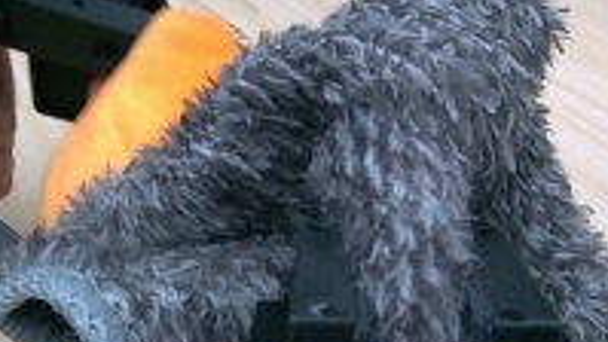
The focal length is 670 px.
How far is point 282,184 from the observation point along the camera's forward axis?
0.303ft

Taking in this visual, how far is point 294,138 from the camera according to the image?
9.0 centimetres

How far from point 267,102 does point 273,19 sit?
0.361 meters

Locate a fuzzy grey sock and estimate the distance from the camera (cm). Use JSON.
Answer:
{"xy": [401, 138], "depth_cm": 8.4}

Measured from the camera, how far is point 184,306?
86 millimetres

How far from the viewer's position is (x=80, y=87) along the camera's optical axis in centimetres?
20.1

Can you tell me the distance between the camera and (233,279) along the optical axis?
90 millimetres

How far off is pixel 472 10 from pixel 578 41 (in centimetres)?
33.8

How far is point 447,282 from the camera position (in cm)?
7.7

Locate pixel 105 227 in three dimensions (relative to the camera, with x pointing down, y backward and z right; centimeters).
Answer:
(0.8, -9.4, -2.8)

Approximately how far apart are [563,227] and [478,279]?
0.024 metres

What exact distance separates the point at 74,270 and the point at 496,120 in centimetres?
6.0

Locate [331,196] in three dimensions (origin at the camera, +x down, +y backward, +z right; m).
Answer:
(0.003, -0.086, 0.004)

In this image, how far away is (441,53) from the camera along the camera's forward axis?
8.9cm

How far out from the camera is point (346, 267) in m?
0.082

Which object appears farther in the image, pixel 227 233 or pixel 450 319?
pixel 227 233
